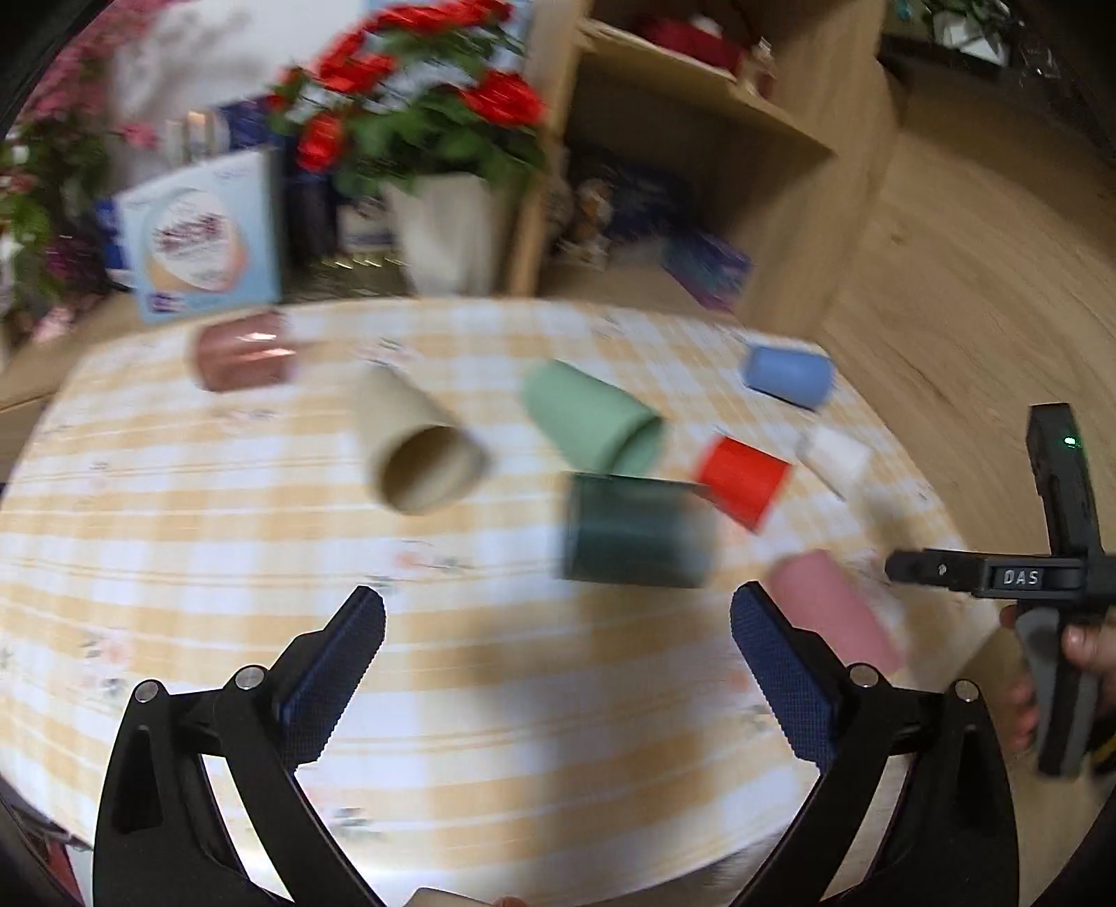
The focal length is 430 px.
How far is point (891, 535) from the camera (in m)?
0.355
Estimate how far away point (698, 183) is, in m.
0.732
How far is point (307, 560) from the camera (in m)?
0.238
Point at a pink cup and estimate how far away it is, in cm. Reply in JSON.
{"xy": [811, 590], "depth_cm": 23.9}
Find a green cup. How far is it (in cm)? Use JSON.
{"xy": [602, 430], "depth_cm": 28.3}
